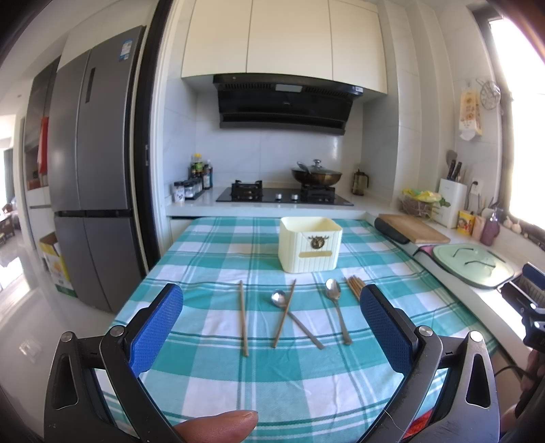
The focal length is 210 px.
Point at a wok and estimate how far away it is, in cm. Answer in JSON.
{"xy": [315, 176], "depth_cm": 112.7}
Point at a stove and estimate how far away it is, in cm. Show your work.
Position in the image: (241, 191)
Opposite edges: (223, 190), (336, 194)
Apparent size = sqrt((336 - 223)^2 + (194 - 190)^2) = 113 px
Real size ≈ 70.5 cm
Depth = focal length * real size / apparent size = 210 * 70.5 / 113 = 131.0 cm
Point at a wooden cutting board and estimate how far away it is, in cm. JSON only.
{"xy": [411, 226], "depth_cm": 74.2}
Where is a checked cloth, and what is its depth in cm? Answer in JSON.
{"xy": [307, 393], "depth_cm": 23.6}
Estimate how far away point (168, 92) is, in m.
0.810
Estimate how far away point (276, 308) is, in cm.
43.4
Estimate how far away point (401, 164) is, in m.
1.027
